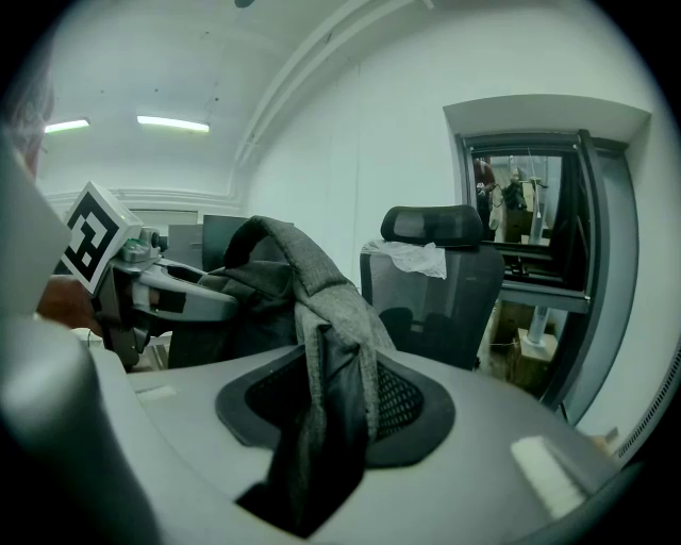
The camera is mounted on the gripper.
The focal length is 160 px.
What distance is the spot at 462,357 from the camera at?
1. 9.5 inches 2. 16.0 inches
=> 2. 16.0 inches
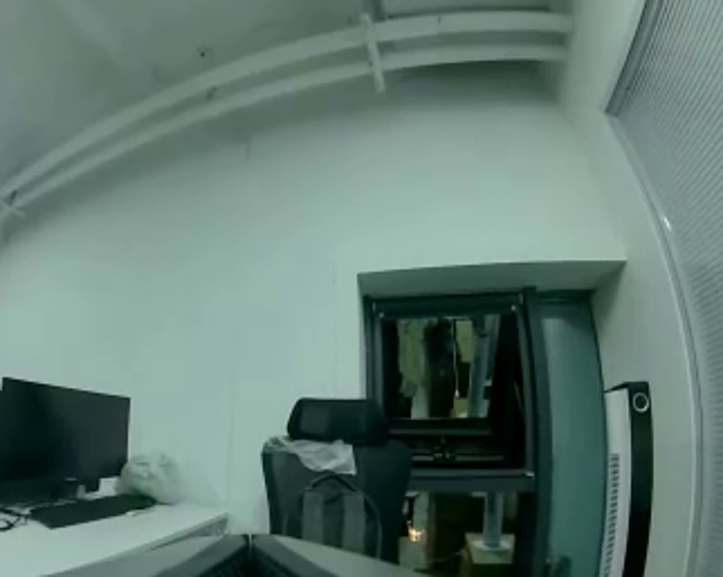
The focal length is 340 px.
What distance is the spot at 102,515 from the camera at?
1. 53.1 inches 2. 27.8 inches 3. 101.5 inches 4. 193.7 inches
=> 2. 27.8 inches
